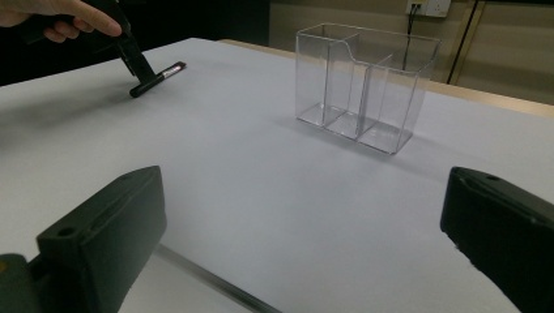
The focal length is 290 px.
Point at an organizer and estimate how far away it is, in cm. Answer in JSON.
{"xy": [363, 67], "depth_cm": 25.7}
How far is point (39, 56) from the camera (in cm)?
71.7
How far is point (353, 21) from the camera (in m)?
1.472
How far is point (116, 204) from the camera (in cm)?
6.4
